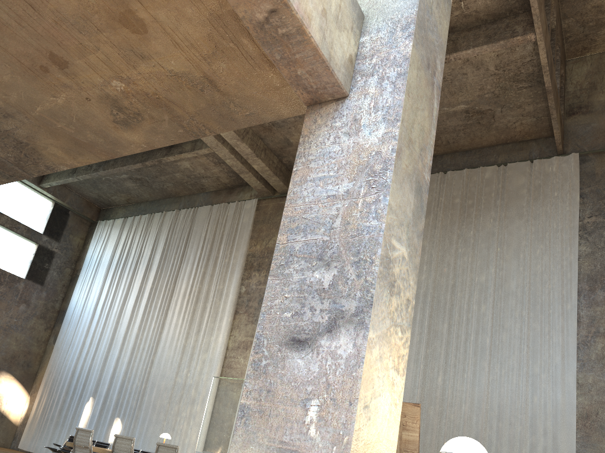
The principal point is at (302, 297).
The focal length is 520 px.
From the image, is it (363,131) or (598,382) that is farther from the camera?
(598,382)

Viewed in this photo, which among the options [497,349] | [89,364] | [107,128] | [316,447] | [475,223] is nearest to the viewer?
[316,447]

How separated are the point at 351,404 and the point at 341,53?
223cm

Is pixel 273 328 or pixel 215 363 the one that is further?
pixel 215 363

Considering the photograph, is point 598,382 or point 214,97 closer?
point 214,97

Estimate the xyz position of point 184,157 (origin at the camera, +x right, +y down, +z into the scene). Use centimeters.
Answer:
(-337, -398, 1486)

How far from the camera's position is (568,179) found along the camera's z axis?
445 inches

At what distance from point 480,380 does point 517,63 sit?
6385mm

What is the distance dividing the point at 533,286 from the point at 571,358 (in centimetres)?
169

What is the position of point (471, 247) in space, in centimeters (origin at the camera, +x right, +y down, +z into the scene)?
(384, -112, 1178)

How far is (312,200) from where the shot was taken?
3232mm

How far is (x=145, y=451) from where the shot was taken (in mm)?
13348

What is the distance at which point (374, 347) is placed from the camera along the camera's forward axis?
275cm

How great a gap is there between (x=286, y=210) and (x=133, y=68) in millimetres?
2158

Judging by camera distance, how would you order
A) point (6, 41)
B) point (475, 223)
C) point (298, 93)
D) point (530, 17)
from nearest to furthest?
point (298, 93) < point (6, 41) < point (530, 17) < point (475, 223)

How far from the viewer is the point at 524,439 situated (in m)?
9.76

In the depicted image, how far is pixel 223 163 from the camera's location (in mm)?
15795

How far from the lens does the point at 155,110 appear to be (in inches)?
190

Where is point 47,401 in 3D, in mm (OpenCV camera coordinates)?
(-8563, 3546, 17440)

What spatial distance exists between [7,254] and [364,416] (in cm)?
4529

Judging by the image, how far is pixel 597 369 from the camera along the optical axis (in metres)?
9.78

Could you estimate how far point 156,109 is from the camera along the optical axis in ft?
15.8

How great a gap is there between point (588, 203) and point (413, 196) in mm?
9523
